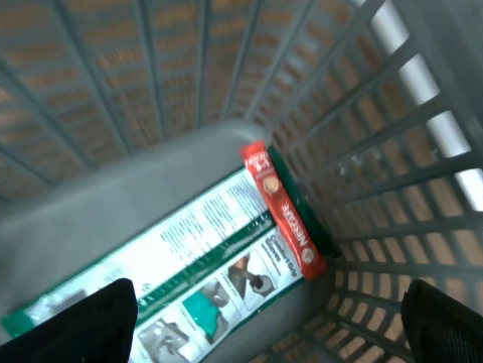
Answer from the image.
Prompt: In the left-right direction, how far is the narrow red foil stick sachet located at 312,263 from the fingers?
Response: 4.8 centimetres right

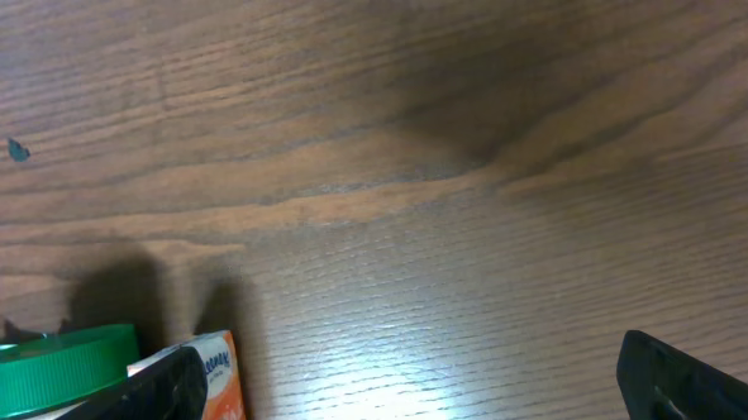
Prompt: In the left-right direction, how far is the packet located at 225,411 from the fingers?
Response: 8.8 centimetres left

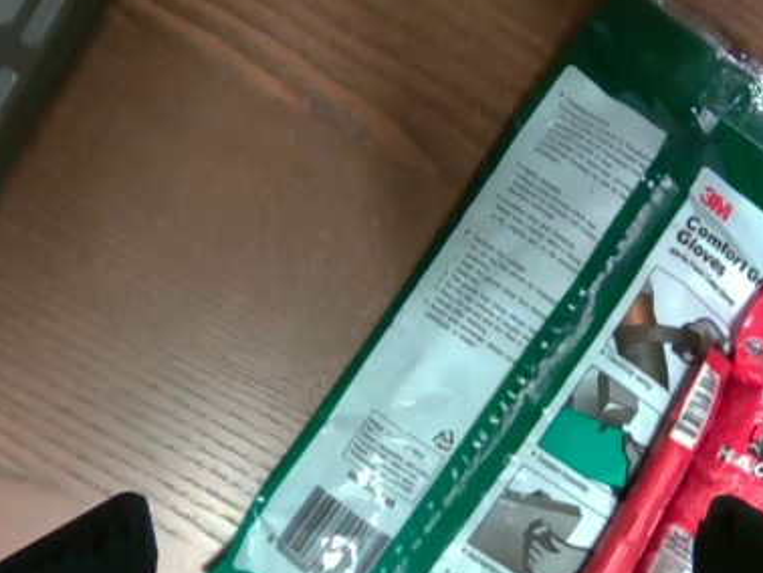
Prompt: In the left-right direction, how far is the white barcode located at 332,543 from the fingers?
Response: 3.4 centimetres left

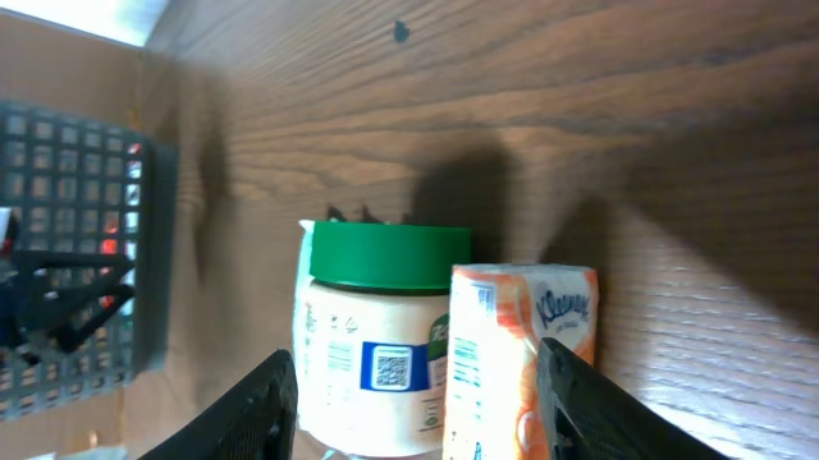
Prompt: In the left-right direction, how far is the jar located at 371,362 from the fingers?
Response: 1.2 centimetres left

